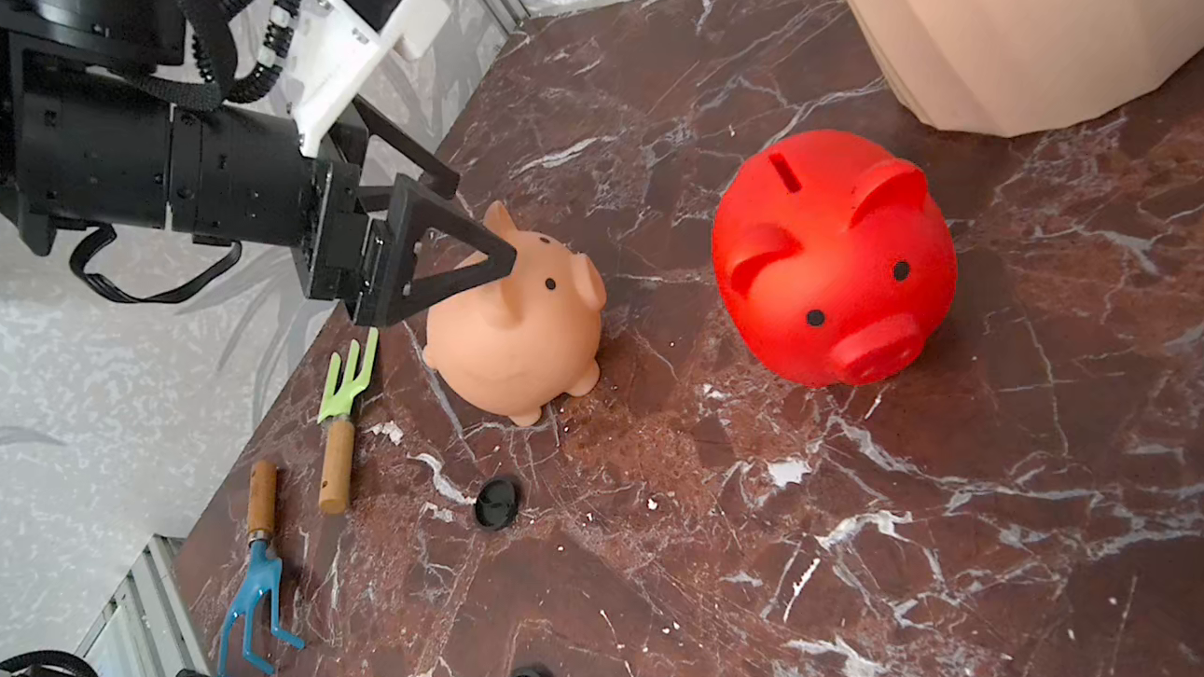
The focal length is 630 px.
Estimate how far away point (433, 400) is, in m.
0.529
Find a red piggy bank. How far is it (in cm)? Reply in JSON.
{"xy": [835, 252], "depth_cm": 25.9}
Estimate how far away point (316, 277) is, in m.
0.293
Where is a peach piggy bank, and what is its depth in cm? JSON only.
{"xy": [518, 333], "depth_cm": 37.7}
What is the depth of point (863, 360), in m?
0.271
